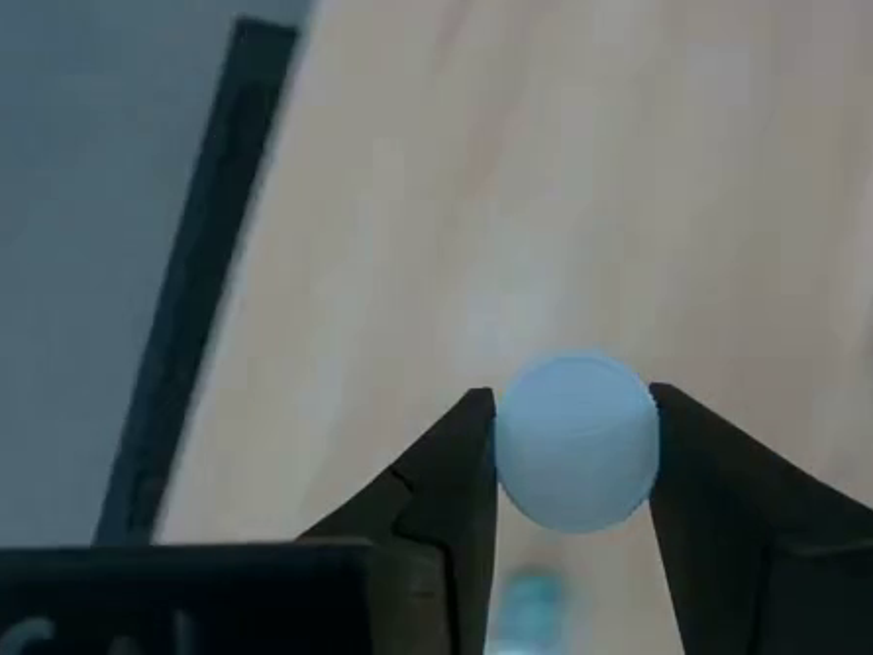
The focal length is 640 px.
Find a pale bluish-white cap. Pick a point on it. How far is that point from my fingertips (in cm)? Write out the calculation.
Where the fingertips would meet: pixel (563, 421), depth ~ 11.0 cm
Pale bluish-white cap: pixel (579, 416), depth ~ 9.5 cm
Ahead = object depth - fingertip depth = 9.5 - 11.0 = -1.5 cm
Right of the fingertips ~ 0.1 cm
Down from the fingertips ~ -0.3 cm
Distance = sqrt(ahead**2 + right**2 + down**2) = sqrt((-1.5)**2 + 0.1**2 + (-0.3)**2) = 1.5 cm
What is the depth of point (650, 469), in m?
0.095
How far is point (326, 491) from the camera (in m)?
0.214
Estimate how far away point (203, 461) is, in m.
0.219
